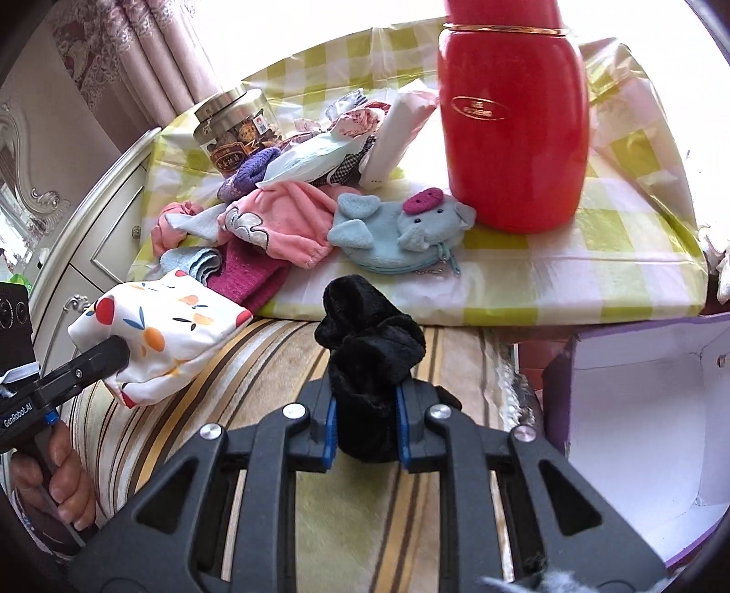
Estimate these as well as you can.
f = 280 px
### Tell me which of the spot at pixel (557, 328) and the spot at pixel (557, 459) is more distant from the lens. Use a full sentence.
Between the spot at pixel (557, 328) and the spot at pixel (557, 459), the object deeper in the scene is the spot at pixel (557, 328).

### Using depth, how far is the spot at pixel (557, 328) from the spot at pixel (583, 306)? Use a full sentence.
The 3D distance between the spot at pixel (557, 328) and the spot at pixel (583, 306) comes to 2.9 centimeters.

### Not the pixel distance, the real one: how far is the spot at pixel (541, 278) from the spot at pixel (524, 133)? Use a full sentence.
Going straight from the spot at pixel (541, 278) to the spot at pixel (524, 133) covers 10.8 centimeters.

### Give the depth of the spot at pixel (583, 306) relative to the camera. Use a full sentence.
The estimated depth of the spot at pixel (583, 306) from the camera is 16.5 centimeters.

### farther from camera: the spot at pixel (500, 349) or the spot at pixel (524, 133)? Use a full sentence.
Between the spot at pixel (500, 349) and the spot at pixel (524, 133), the greater distance from the camera belongs to the spot at pixel (500, 349).

